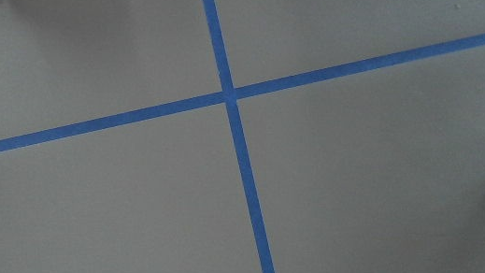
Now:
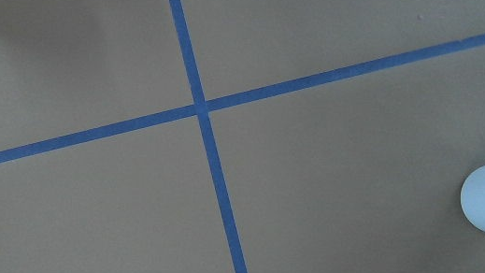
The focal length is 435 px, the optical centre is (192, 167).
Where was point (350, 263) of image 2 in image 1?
[378, 257]
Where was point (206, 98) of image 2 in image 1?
[235, 85]
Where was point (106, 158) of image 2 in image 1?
[131, 144]
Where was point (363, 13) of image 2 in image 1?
[399, 2]
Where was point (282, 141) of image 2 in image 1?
[312, 131]
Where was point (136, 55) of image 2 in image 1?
[165, 40]
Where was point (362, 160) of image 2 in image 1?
[393, 152]
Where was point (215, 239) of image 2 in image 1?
[240, 229]
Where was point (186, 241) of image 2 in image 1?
[211, 230]
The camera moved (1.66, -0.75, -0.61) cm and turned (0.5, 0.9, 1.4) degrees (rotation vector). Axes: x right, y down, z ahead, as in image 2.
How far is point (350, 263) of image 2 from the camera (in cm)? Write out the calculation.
In image 1: (378, 257)
Lens distortion: small
Without the rotation = (378, 257) rotated by (-0.5, -0.9, -1.4) degrees = (372, 256)
Shift in x = 372 - 350 = 22 px
Pixels from centre = 372 - 192 = 180 px
Depth = (focal length * move right - pixels from centre * move ahead) / shift = (435 * 1.66 - 180 * (-0.61)) / 22 = (722.1 - (-109.8)) / 22 = 831.9 / 22 = 37.8 cm
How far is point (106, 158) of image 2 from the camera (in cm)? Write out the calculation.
In image 1: (131, 144)
Lens distortion: small
Without the rotation = (131, 144) rotated by (-0.5, -0.9, -1.4) degrees = (124, 149)
Shift in x = 124 - 106 = 18 px
Pixels from centre = 124 - 192 = -68 px
Depth = (focal length * move right - pixels from centre * move ahead) / shift = (435 * 1.66 - (-68) * (-0.61)) / 18 = (722.1 - 41.48) / 18 = 680.62 / 18 = 37.8 cm
